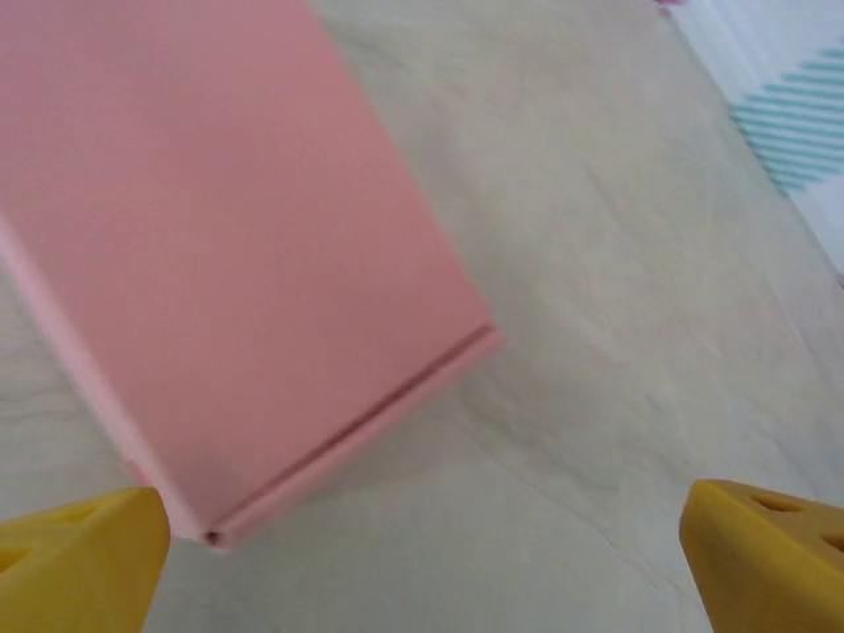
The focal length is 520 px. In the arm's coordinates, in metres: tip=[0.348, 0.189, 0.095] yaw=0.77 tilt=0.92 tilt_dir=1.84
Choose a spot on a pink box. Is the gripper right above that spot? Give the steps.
Pink box: at (241, 277)
Spot straight below the gripper: (282, 504)
Offset right in the image ≈ -0.027 m
Offset up in the image ≈ 0.054 m
Image right, in the arm's axes = (cos(yaw), sin(yaw)) = (cos(0.77), sin(0.77)) = (0.718, 0.696)
Image up, in the arm's axes = (-sin(yaw), cos(yaw)) = (-0.696, 0.718)
Move = offset right × image right + offset up × image up = -0.027 × (0.718, 0.696) + 0.054 × (-0.696, 0.718) = (-0.057, 0.020) m
New position = tip + move = (0.348, 0.189) + (-0.057, 0.020) = (0.291, 0.209) m
Distance to move = √((-0.057)² + 0.020²) = 0.060 m
Lined up (within 0.02 m)? 0.060 ≥ 0.02, so no
